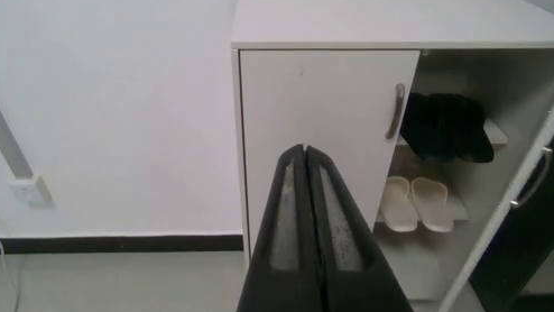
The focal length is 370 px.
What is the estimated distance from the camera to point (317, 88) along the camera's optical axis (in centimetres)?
46.9

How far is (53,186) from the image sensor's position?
2.895 ft

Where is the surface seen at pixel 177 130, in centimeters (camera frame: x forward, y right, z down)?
(80.1, -21.5, -5.4)

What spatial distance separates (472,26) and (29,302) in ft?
3.70

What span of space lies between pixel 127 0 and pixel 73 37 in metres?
0.13

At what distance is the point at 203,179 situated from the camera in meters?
0.89

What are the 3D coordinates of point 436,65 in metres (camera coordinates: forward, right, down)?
(0.744, 0.318, -0.179)

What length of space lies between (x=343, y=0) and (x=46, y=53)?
21.53 inches

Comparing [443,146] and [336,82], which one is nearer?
[336,82]

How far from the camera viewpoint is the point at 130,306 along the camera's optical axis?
909 millimetres

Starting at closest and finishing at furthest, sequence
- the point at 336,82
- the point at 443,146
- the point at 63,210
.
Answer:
the point at 336,82 < the point at 443,146 < the point at 63,210

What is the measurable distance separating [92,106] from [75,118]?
52 millimetres

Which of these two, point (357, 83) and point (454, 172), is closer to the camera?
point (357, 83)

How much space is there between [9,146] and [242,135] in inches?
24.29

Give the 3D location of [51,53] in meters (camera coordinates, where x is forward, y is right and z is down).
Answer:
(0.692, -0.422, -0.191)

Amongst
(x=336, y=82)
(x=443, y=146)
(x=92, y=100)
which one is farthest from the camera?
(x=92, y=100)

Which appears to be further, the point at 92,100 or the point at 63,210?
the point at 63,210

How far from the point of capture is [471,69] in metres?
0.74

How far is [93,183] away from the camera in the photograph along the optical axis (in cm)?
88.0

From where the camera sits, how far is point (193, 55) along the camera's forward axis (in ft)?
2.31

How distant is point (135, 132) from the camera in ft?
2.62

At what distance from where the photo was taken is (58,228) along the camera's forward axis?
96.7cm

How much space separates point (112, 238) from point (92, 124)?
1.180 ft
